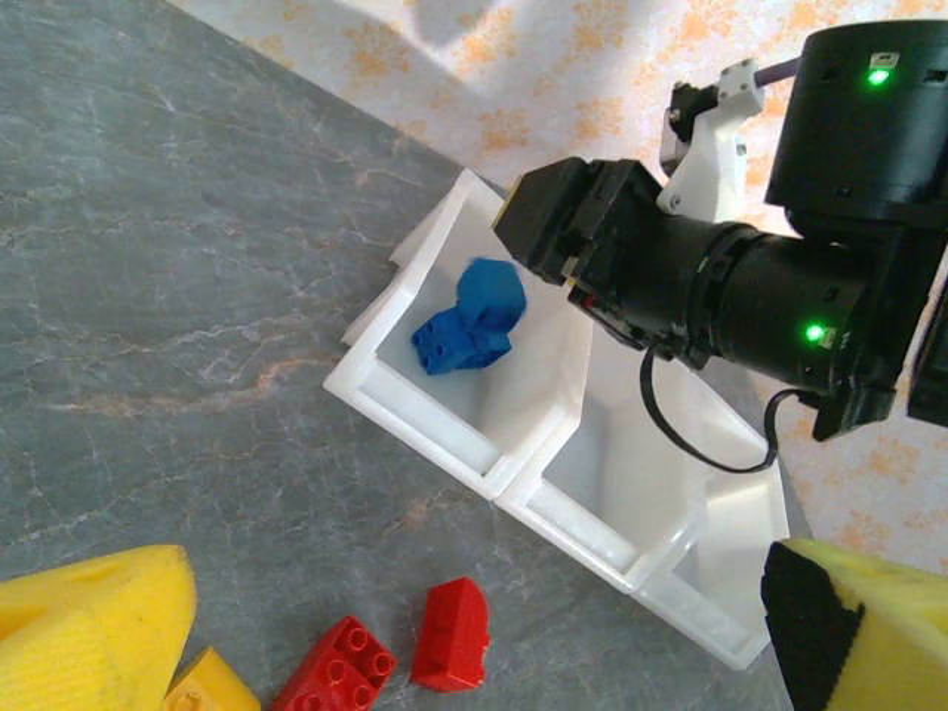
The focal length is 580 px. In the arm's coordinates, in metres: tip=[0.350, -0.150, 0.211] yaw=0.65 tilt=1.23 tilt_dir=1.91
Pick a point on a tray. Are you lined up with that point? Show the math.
Tray: pixel (445, 430)
Going straight down, the gripper lands at: (131, 701)
Offset right in the picture: about 0.107 m
Offset up in the picture: about 0.138 m
Picture right, in the arm's axes = (cos(yaw), sin(yaw)) = (cos(0.65), sin(0.65)) = (0.796, 0.605)
Picture up, in the arm's axes = (-sin(yaw), cos(yaw)) = (-0.605, 0.796)
Move = offset right * picture right + offset up * picture up = 0.107 * (0.796, 0.605) + 0.138 * (-0.605, 0.796) = (0.002, 0.175) m
Target = tip + move = (0.350, -0.150) + (0.002, 0.175) = (0.352, 0.025) m
Length of the move = sqrt(0.002^2 + 0.175^2) = 0.175 m
Lined up (within 0.02 m)? 0.175 >= 0.02, so no
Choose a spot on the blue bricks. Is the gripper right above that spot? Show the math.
Blue bricks: pixel (471, 317)
Going straight down, the gripper lands at: (131, 701)
Offset right in the picture: about 0.120 m
Offset up in the picture: about 0.223 m
Picture right, in the arm's axes = (cos(yaw), sin(yaw)) = (cos(0.65), sin(0.65)) = (0.796, 0.605)
Picture up, in the arm's axes = (-sin(yaw), cos(yaw)) = (-0.605, 0.796)
Move = offset right * picture right + offset up * picture up = 0.120 * (0.796, 0.605) + 0.223 * (-0.605, 0.796) = (-0.039, 0.250) m
Target = tip + move = (0.350, -0.150) + (-0.039, 0.250) = (0.311, 0.100) m
Length of the move = sqrt((-0.039)^2 + 0.250^2) = 0.253 m
Lined up (within 0.02 m)? 0.253 >= 0.02, so no
